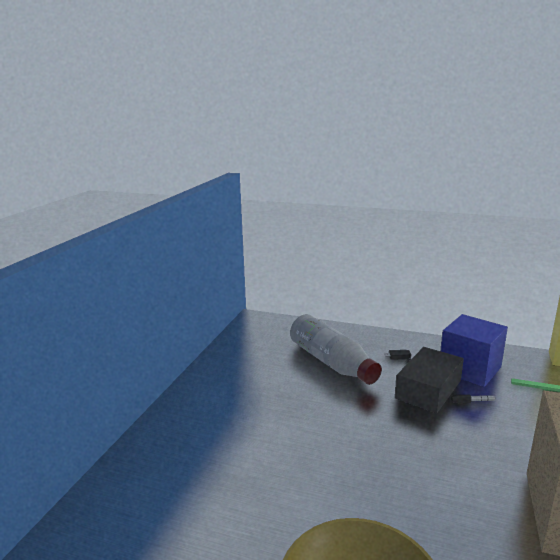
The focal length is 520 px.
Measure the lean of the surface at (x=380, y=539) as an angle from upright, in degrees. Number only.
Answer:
39
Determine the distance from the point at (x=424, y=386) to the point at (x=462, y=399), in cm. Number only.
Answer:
5
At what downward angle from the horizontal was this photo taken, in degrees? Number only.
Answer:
22
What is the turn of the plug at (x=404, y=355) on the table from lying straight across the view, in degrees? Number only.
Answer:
3
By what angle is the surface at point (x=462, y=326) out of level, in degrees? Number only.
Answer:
0
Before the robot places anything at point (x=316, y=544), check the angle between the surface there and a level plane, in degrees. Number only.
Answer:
51
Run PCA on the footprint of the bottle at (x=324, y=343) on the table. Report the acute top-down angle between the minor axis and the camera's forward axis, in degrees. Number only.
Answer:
57
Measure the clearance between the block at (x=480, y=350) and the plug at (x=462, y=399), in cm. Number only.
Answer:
3
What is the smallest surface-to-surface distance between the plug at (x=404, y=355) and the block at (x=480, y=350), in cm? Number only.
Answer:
4
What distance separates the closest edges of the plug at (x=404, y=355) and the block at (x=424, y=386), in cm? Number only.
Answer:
3
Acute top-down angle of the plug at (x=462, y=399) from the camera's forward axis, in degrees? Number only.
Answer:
90
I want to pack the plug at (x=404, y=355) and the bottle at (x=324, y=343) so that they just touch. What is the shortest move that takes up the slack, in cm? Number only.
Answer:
5
